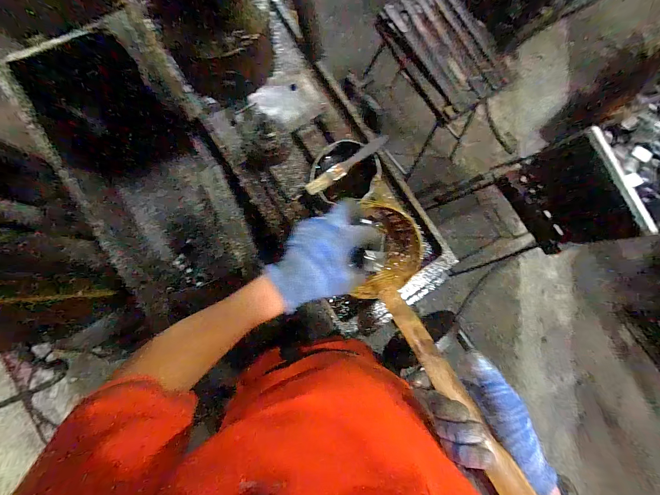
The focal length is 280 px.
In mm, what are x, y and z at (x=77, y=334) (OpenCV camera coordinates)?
(-315, 109, 355)

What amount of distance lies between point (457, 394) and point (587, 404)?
1.53 metres

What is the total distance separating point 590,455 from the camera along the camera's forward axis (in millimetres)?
1301

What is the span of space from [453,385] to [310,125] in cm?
43.9

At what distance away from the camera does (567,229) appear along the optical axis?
692mm

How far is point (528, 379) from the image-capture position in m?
1.34

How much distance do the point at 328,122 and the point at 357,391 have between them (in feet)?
1.39

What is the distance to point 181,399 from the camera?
0.862 feet

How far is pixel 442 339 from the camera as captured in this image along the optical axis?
0.48 m

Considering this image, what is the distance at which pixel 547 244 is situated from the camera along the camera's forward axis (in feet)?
2.43

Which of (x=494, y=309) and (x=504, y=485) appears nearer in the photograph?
(x=504, y=485)

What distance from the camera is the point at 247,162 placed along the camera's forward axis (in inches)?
18.87

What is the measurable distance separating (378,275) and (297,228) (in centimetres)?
17.4

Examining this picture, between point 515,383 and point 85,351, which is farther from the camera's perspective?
point 515,383

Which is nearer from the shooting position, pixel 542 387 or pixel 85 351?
pixel 85 351

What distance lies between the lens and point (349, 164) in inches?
17.25

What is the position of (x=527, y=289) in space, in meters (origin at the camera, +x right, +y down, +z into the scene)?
(0.942, 0.199, 1.354)

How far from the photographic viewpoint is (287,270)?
295mm

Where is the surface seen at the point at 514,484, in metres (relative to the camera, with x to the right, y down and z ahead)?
(0.159, 0.205, 0.246)

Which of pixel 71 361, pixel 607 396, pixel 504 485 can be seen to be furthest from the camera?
pixel 607 396

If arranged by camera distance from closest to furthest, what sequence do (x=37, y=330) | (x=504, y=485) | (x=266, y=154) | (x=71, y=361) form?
(x=504, y=485) → (x=37, y=330) → (x=71, y=361) → (x=266, y=154)

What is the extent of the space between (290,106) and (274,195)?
15.3 cm

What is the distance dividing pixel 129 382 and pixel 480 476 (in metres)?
0.32
